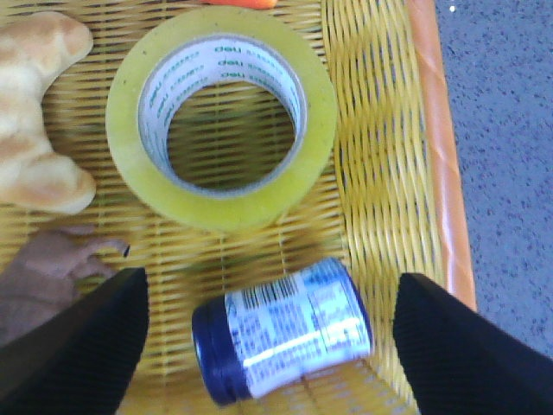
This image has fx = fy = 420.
Side to side, the width of the small printed can is about 2 inches.
The real-world length of the small printed can comes to approximately 3 inches.
The z-distance from the camera to the yellow basket is 9 inches.
From the lens, the small printed can is about 8 inches away.
